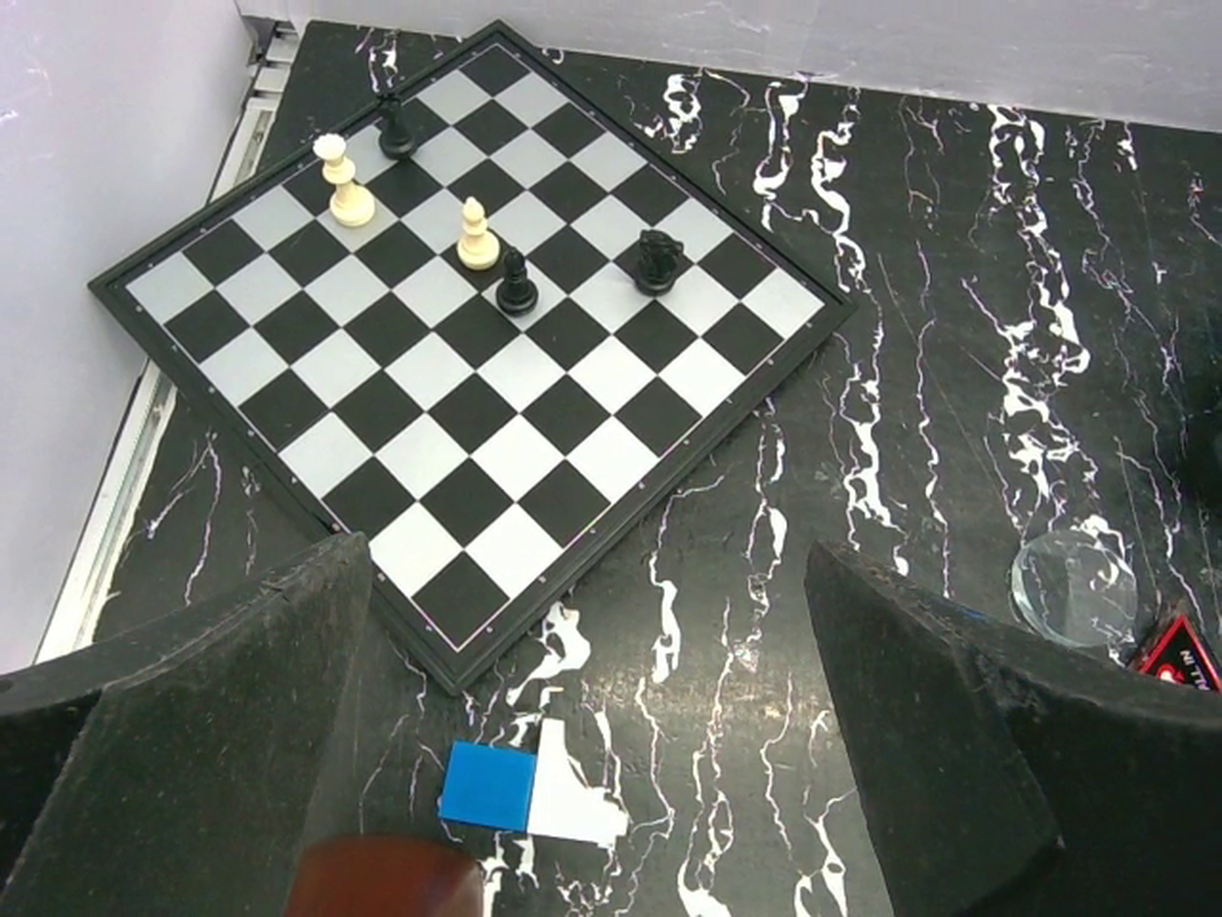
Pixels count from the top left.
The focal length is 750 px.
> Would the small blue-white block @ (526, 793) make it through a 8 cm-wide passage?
Yes
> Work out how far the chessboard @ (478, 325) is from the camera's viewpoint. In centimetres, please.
42.3 cm
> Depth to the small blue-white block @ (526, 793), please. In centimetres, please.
32.5 cm
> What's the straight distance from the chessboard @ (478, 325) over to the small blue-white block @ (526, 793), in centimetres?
24.5 cm
